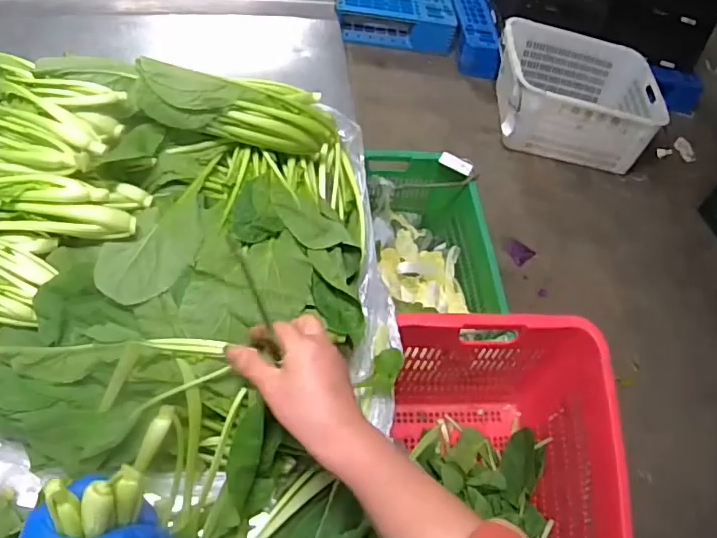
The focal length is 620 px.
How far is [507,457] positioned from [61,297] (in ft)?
2.92

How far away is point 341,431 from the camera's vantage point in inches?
17.48

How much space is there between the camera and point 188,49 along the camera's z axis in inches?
35.77

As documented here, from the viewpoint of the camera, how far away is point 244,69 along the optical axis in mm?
905

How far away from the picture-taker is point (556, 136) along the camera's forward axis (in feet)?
6.67

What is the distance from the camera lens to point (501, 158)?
81.44 inches

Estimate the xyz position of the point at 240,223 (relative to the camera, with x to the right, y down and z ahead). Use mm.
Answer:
(-115, -44, 588)

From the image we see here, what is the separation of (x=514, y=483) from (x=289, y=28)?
91.7 cm

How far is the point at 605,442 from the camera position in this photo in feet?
3.09

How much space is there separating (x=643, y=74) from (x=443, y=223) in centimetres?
111.6

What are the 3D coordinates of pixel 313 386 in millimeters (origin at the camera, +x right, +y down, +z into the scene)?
(-31, 88, 458)

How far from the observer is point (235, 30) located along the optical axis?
96.6cm

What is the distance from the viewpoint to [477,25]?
2.29 metres

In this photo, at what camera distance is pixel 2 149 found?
1.691 feet

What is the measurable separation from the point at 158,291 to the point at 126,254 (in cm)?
4.4

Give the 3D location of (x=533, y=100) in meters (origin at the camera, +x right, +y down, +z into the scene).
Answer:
(0.604, -0.522, 1.935)
